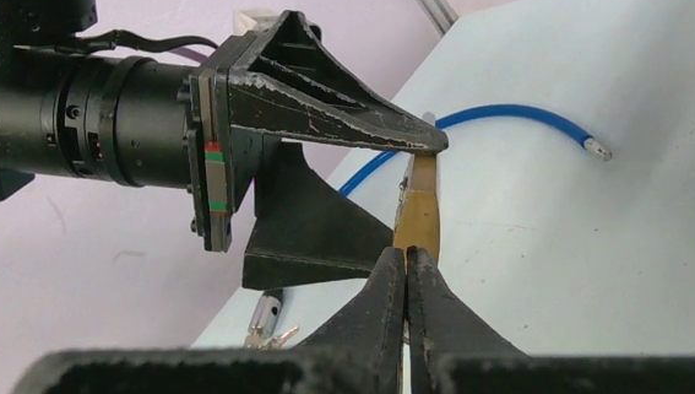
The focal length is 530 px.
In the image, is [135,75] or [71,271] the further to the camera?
[71,271]

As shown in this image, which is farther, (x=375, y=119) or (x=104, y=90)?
(x=104, y=90)

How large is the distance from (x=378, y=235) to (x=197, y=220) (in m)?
0.08

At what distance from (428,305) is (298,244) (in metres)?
0.14

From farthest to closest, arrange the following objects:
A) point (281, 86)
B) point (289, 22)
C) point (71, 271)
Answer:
point (71, 271) → point (289, 22) → point (281, 86)

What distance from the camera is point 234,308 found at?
2.178 feet

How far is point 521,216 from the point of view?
0.43 m

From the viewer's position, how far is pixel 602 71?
493mm

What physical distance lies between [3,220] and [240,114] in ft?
1.82

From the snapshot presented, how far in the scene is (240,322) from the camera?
631 millimetres

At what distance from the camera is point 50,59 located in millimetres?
234

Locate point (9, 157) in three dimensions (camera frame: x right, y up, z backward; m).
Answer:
(-0.142, 0.017, -0.240)

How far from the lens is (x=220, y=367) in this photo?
36 millimetres

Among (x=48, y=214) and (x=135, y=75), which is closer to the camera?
(x=135, y=75)

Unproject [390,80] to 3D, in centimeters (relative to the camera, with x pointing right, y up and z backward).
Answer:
(7.3, 19.2, -87.0)

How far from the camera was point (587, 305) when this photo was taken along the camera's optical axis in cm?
33.3

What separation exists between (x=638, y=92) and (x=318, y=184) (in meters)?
0.33

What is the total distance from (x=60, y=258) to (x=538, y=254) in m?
0.55

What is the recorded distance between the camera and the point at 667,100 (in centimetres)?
40.8

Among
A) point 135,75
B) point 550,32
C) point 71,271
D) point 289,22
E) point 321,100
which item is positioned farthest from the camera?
point 71,271

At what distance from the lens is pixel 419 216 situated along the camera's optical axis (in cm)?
17.1

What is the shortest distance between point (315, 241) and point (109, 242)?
0.53 metres

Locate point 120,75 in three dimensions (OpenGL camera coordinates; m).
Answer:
(-0.093, 0.050, -0.231)
